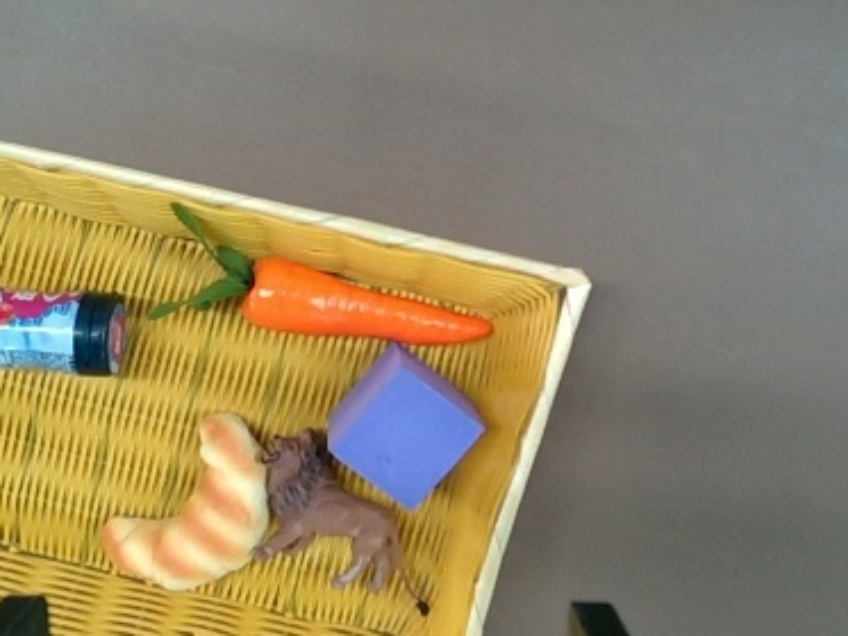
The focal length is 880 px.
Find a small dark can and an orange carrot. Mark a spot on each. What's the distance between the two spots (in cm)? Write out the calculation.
Small dark can: pixel (19, 330), depth ≈ 47.3 cm
Orange carrot: pixel (292, 296), depth ≈ 48.7 cm
Difference in the image plane ≈ 14.7 cm
Depth difference = 48.7 − 47.3 = 1.4 cm
Total distance = √(difference in the image plane² + depth difference²) = √(14.7² + 1.4²) = 14.8 cm
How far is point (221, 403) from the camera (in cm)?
52.9
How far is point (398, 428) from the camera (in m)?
0.470
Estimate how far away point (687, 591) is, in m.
0.551
